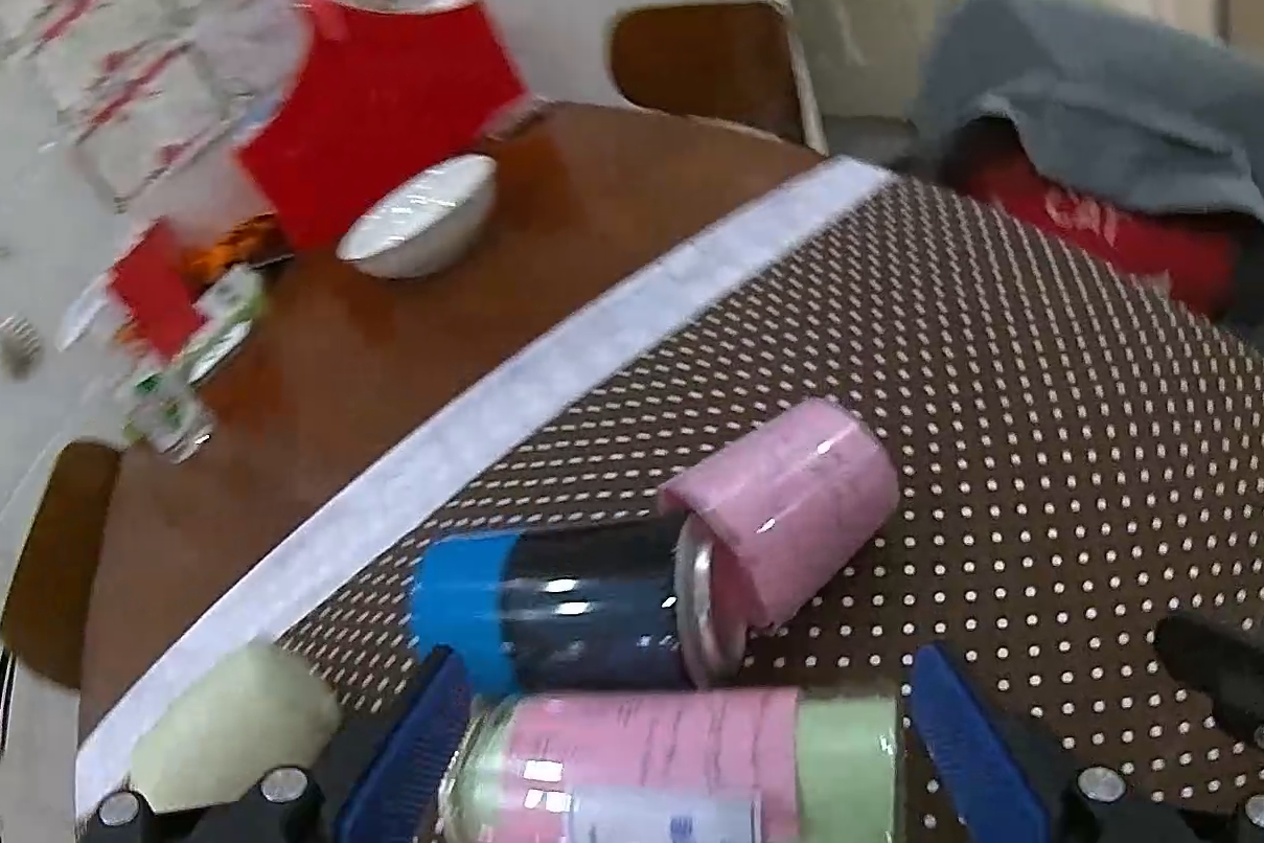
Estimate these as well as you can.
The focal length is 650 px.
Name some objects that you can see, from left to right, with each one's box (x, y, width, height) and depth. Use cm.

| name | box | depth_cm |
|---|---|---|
| clear glass cup | [125, 365, 89, 98] | 50.3 |
| white bowl | [338, 155, 159, 124] | 49.9 |
| black and blue can | [410, 515, 335, 181] | 19.8 |
| wooden chair | [610, 1, 196, 143] | 70.3 |
| pink cup | [660, 398, 239, 231] | 21.3 |

